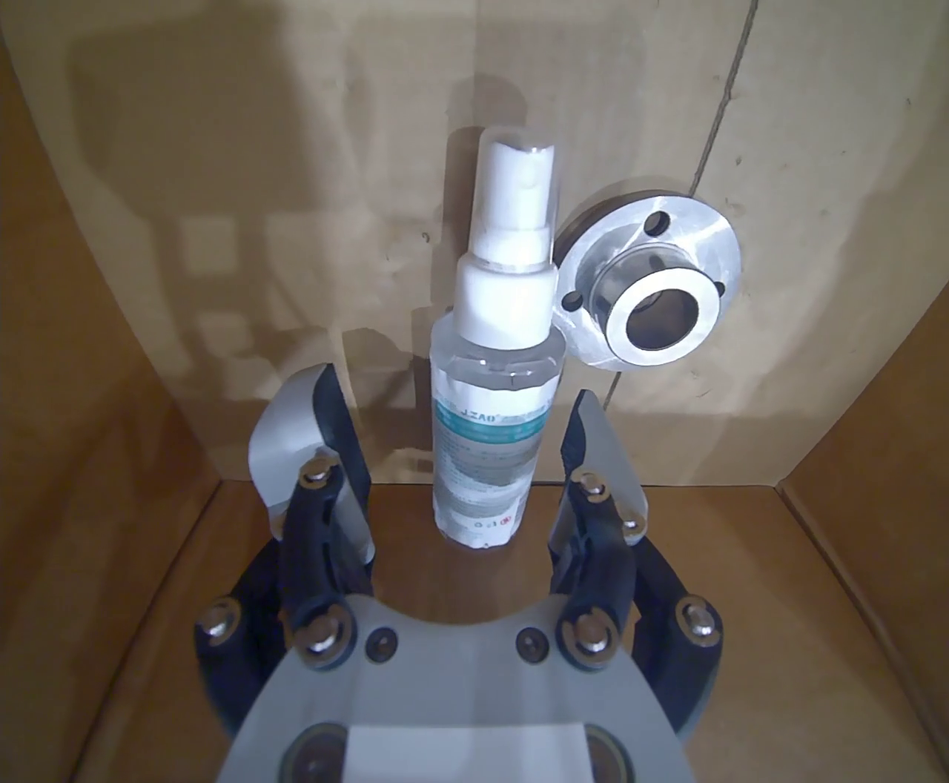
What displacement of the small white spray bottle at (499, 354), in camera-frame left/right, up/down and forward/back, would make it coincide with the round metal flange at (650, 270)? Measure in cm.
Right 3.9 cm, up 2.2 cm, back 0.3 cm.

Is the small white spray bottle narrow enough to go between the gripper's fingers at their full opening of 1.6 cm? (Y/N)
N.

